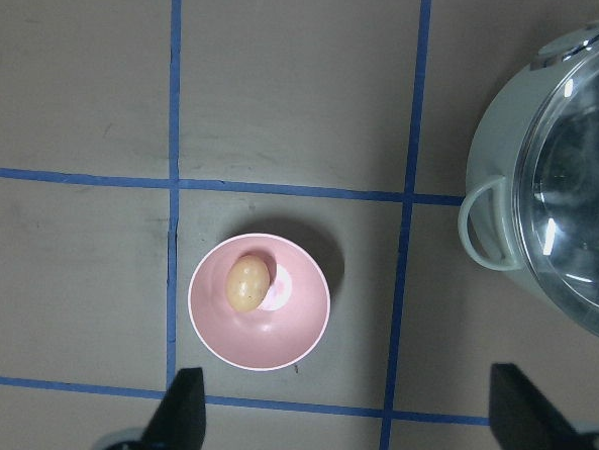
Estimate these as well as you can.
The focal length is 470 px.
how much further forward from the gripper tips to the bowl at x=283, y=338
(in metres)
0.301 metres more.
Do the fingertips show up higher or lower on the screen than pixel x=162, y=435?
In the picture, the fingertips appear higher than pixel x=162, y=435.
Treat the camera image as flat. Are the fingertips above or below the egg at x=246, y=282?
In the camera image, the fingertips are below the egg at x=246, y=282.
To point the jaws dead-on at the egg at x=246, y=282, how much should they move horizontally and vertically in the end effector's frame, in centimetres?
The sideways and vertical offset from the gripper's axis to the egg at x=246, y=282 is 7.1 centimetres to the left and 4.5 centimetres down.
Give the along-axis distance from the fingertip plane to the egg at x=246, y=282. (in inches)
11.4 inches in the pointing direction.
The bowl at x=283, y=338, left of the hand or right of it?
It's left for the bowl at x=283, y=338.
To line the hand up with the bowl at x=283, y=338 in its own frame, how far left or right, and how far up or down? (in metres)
The in-plane displacement from the gripper axis to the bowl at x=283, y=338 amounts to 0.036 metres to the left and 0.105 metres down.
